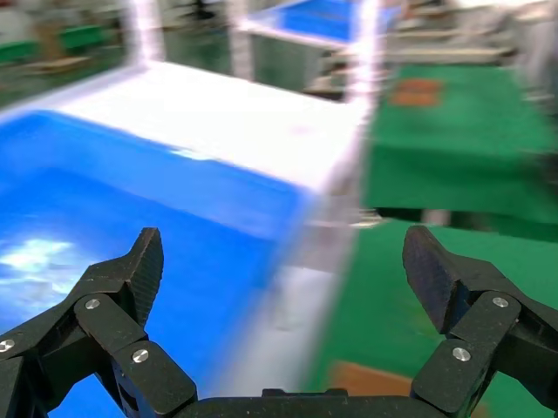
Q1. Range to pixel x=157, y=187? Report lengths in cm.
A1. 42.0 centimetres from the camera.

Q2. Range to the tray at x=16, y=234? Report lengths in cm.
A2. 35.0 centimetres from the camera.

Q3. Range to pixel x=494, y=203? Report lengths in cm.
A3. 130.3 centimetres from the camera.

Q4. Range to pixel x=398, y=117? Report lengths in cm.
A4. 147.1 centimetres from the camera.

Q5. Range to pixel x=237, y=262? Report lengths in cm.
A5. 36.1 centimetres from the camera.

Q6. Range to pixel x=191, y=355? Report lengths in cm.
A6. 27.6 centimetres from the camera.

